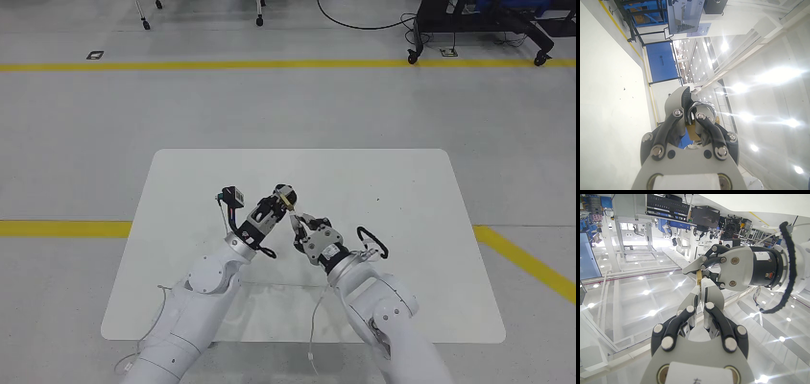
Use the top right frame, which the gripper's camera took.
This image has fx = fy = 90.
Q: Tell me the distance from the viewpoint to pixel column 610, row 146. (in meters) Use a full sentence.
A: The range from the camera to pixel column 610, row 146 is 0.2m.
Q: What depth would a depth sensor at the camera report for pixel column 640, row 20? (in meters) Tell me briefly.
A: Pixel column 640, row 20 lies at roughly 2.2m from the camera.
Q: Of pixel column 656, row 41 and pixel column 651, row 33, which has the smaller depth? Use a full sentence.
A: Of the two, pixel column 656, row 41 and pixel column 651, row 33, the one nearest the camera is pixel column 651, row 33.
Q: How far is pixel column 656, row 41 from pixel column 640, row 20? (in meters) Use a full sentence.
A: Between pixel column 656, row 41 and pixel column 640, row 20, the distance is 1.0m.
